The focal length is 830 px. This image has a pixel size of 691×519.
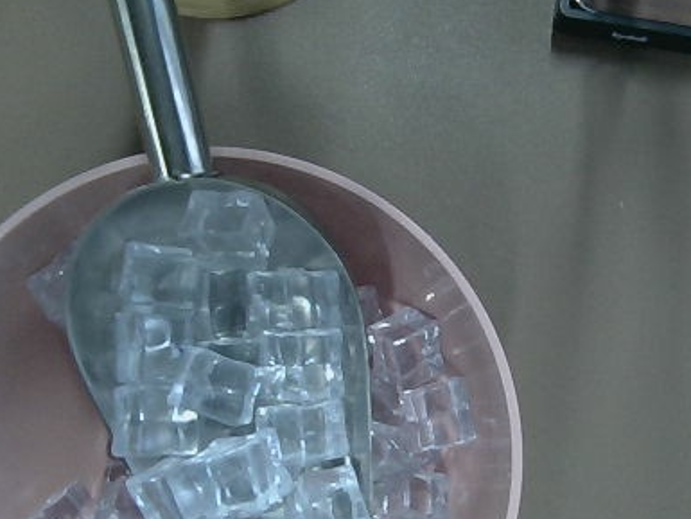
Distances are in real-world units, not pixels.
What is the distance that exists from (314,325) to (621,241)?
0.532 feet

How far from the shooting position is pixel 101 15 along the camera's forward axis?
391mm

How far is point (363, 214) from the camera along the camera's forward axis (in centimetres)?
28.4

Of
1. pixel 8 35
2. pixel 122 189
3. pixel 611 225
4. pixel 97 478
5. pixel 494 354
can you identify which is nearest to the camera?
pixel 494 354

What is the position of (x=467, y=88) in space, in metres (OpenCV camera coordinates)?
(0.055, -0.077, 0.377)

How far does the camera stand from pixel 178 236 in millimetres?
279

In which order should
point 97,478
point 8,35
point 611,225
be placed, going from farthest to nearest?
point 8,35, point 611,225, point 97,478

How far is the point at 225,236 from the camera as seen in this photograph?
0.277m

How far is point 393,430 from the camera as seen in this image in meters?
0.307

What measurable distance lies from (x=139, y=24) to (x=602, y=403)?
0.239 metres

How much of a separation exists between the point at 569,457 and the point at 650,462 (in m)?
0.036

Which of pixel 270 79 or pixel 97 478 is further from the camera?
pixel 270 79

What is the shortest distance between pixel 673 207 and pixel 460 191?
0.317 ft

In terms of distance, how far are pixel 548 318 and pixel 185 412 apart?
0.167 metres

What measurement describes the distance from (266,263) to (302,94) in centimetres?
12.4

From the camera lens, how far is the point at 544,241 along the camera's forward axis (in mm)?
366

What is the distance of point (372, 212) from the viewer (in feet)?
0.913

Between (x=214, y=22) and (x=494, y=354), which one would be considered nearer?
(x=494, y=354)

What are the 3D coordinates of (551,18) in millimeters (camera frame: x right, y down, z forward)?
(94, -110, 380)

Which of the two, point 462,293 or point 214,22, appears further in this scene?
point 214,22

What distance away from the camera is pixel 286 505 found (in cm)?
27.2

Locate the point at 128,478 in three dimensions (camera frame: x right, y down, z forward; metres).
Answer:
(-0.079, 0.080, 0.305)

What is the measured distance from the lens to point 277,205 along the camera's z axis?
0.886ft
